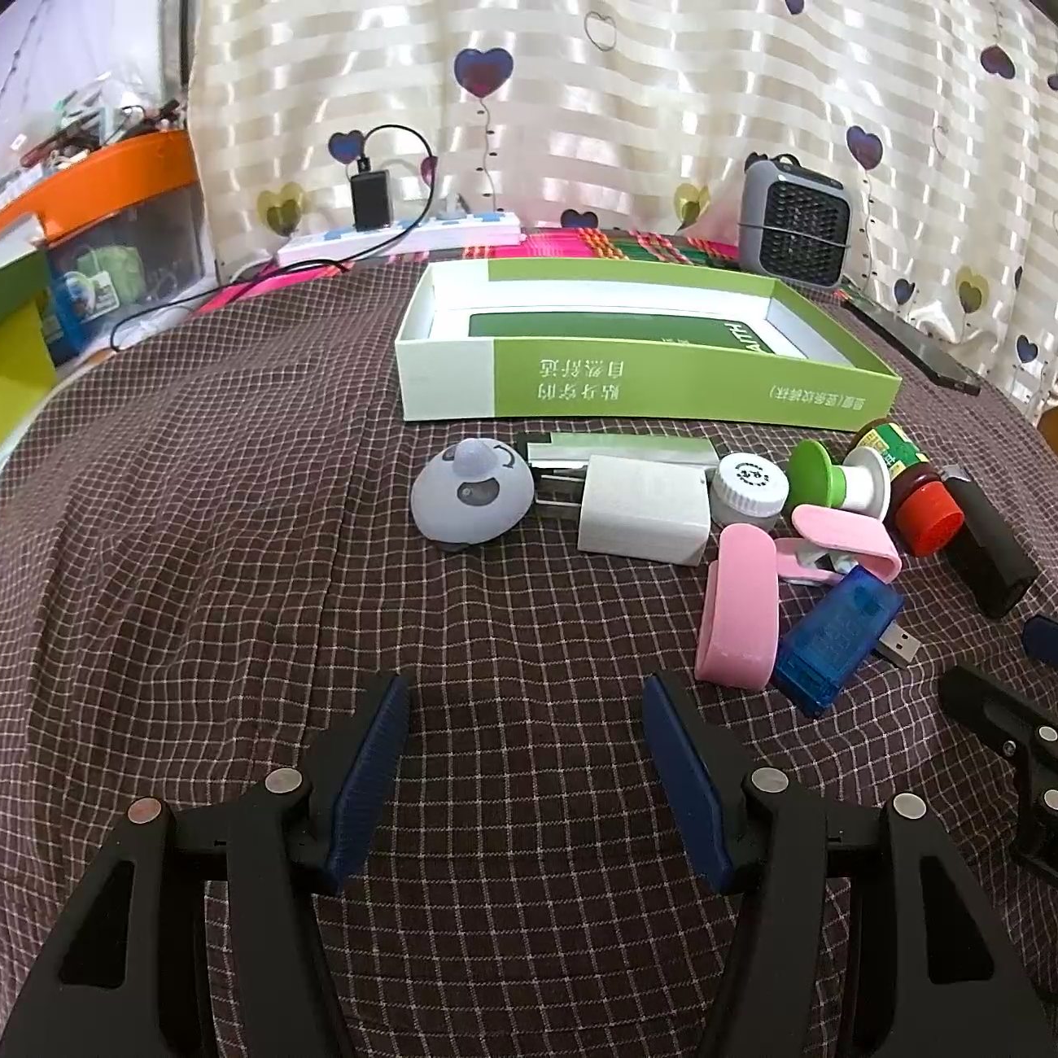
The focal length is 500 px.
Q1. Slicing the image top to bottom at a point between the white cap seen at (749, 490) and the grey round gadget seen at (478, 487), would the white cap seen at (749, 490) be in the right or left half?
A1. Right

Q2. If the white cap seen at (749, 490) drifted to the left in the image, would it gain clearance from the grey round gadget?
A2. No

